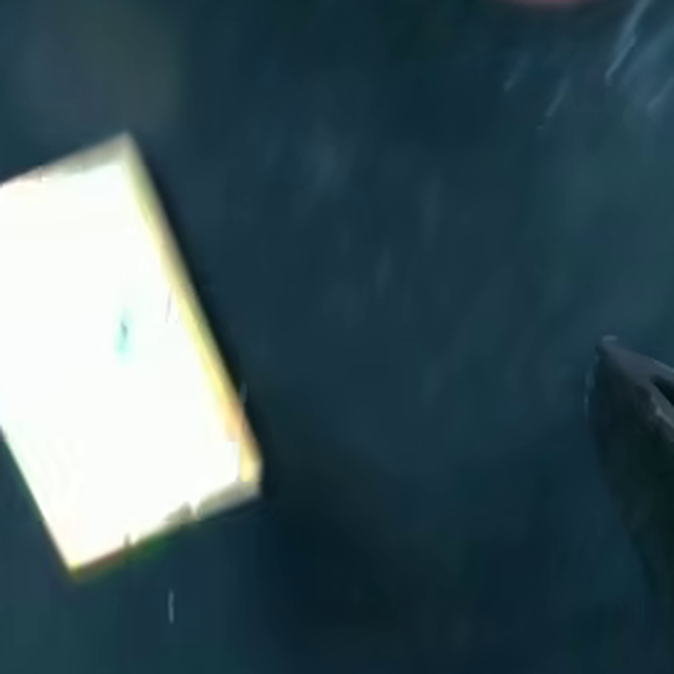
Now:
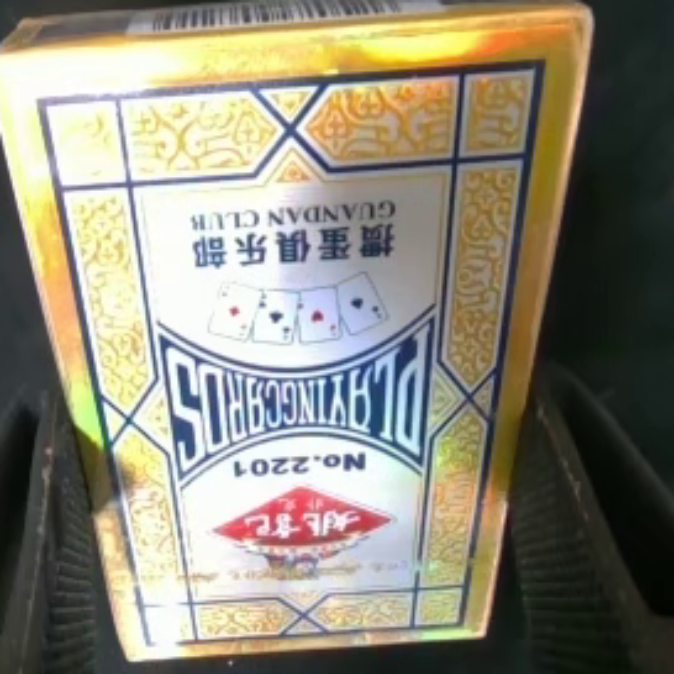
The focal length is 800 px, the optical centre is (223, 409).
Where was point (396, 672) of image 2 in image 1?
[295, 580]
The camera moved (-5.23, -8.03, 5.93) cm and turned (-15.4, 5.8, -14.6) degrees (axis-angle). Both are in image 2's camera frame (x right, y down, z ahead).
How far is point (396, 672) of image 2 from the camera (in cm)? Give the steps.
Same point in image 1: (295, 580)
Lens distortion: small
With the camera's turn undone = (295, 580) rotated by (15.4, -5.8, 14.6) degrees = (196, 366)
Parallax in y = 366 − 672 = -306 px
Pixels from centre = 366 − 409 = -43 px
Depth = (focal length × move down − pixels from centre × move ahead) ÷ parallax = (800 × (-8.03) − (-43) × 5.93) ÷ (-306) = (-6424 − (-254.99)) ÷ (-306) = -6169.01 ÷ (-306) = 20.2 cm
